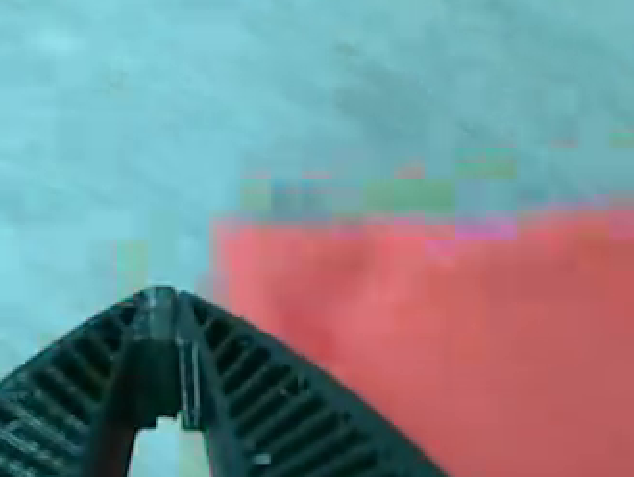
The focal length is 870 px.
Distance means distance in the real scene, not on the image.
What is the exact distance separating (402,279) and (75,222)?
76mm

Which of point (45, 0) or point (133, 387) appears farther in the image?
point (45, 0)

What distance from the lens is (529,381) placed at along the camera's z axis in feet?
0.699

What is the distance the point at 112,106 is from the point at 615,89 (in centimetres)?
11.7

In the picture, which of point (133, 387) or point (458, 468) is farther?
point (458, 468)

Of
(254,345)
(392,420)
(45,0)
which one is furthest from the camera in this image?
(392,420)

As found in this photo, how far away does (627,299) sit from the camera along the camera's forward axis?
216 millimetres

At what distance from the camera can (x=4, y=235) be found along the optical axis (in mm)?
189

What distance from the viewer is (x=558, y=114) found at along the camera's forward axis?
20.9cm

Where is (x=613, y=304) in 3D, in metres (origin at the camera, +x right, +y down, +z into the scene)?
(0.068, 0.015, 0.215)

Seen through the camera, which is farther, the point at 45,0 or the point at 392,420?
the point at 392,420

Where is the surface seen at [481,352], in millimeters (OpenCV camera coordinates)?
(37, 26, 210)

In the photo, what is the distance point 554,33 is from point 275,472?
14.8 cm

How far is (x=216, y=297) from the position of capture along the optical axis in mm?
199

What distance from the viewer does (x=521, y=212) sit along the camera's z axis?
21.0 cm

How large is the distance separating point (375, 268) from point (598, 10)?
7.9cm

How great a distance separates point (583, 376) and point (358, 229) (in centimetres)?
6.3

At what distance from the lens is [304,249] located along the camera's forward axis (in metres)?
0.201

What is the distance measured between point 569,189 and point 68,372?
13.8cm

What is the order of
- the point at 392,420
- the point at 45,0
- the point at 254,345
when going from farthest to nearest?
the point at 392,420
the point at 45,0
the point at 254,345

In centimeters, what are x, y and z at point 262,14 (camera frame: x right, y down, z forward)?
(-1.2, -5.1, 19.5)

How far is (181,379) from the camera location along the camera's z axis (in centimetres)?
11.8

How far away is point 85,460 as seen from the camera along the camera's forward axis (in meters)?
0.094
